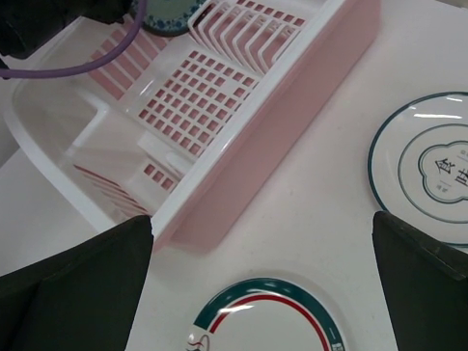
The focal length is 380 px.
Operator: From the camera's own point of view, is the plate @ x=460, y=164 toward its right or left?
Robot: right
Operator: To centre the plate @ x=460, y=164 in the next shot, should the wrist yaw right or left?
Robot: right
